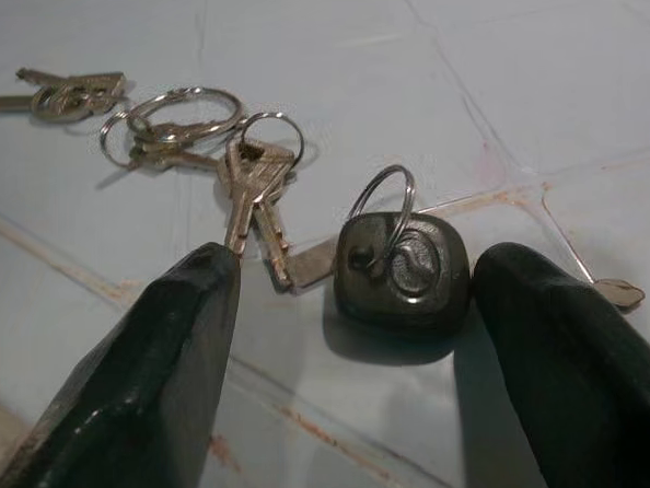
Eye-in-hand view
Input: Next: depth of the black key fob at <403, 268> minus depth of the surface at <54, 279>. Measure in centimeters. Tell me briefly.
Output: My estimate is -2.2 centimetres.
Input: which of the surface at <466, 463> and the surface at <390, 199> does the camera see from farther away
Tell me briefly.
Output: Farther: the surface at <390, 199>
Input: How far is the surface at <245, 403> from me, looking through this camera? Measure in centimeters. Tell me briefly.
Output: Roughly 9.5 centimetres from the viewpoint.
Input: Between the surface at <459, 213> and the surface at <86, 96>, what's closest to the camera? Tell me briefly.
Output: That would be the surface at <459, 213>.
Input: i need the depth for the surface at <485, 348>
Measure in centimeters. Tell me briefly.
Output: It's roughly 10.1 centimetres from the lens.
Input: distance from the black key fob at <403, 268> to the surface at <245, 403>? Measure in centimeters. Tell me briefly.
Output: roughly 4.4 centimetres
